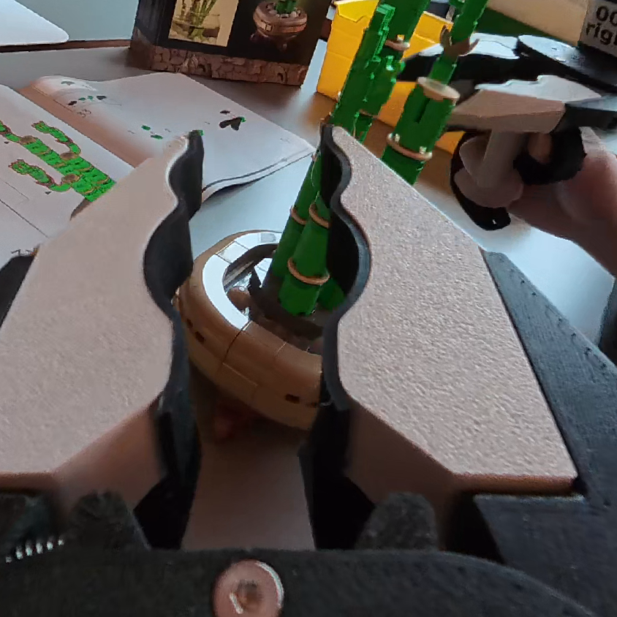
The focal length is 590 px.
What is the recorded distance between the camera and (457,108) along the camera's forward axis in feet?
0.836

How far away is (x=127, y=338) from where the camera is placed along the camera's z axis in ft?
0.265

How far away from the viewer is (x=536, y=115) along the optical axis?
0.271m

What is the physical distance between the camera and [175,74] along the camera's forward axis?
0.544 m

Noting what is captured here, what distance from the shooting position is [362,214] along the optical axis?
10.2cm

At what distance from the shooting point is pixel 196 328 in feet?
0.749

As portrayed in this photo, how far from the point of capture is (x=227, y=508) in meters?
0.236

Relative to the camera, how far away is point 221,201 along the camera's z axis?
1.293 ft
